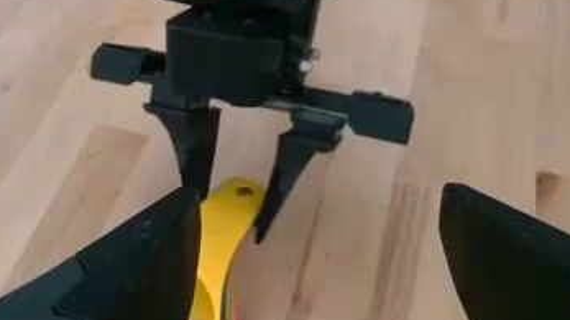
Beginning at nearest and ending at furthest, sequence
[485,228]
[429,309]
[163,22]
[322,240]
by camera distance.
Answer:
1. [485,228]
2. [429,309]
3. [322,240]
4. [163,22]

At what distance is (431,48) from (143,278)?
0.405m

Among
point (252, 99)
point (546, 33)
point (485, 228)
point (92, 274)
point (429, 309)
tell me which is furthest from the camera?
point (546, 33)

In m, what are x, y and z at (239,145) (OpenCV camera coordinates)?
(-0.035, -0.012, 0.400)

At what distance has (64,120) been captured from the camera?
16.70 inches

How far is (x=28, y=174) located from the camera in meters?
0.400

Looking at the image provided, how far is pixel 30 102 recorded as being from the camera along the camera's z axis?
0.438m

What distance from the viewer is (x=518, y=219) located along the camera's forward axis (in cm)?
8.8

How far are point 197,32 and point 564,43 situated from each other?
13.09 inches

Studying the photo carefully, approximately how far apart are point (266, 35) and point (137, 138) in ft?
0.678

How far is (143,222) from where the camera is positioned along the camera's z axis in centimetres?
8.6

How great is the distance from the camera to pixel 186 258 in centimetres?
9.3

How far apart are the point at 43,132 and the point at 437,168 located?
0.304 m

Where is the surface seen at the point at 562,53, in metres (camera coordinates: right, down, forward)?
(0.224, -0.086, 0.425)

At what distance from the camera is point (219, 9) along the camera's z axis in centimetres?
26.0

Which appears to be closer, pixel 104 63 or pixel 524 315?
pixel 524 315

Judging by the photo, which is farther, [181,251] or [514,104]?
[514,104]

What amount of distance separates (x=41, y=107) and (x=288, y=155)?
10.05 inches

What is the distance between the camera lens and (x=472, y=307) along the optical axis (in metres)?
0.096

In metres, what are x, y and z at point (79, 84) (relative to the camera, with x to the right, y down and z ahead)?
(-0.174, -0.064, 0.443)

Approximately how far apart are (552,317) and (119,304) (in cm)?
5.7

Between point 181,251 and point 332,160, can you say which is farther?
point 332,160

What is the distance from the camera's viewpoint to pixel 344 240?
1.163 ft
